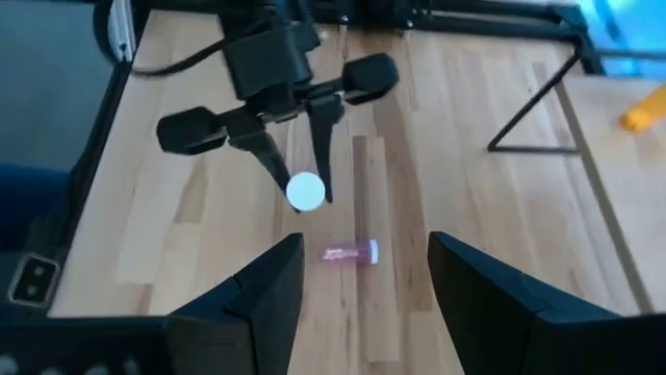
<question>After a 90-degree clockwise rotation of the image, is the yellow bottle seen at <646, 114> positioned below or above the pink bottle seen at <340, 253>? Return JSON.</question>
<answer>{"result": "below"}</answer>
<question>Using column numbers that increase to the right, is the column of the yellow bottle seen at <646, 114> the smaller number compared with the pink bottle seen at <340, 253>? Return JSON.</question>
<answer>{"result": "no"}</answer>
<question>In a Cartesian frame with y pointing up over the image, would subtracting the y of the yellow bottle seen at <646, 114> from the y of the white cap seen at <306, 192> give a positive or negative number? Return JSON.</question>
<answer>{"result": "negative"}</answer>
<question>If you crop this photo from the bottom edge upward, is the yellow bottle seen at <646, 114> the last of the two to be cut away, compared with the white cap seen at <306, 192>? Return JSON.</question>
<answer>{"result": "yes"}</answer>
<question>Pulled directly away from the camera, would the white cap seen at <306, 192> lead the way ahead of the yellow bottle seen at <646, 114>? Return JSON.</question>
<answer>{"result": "no"}</answer>
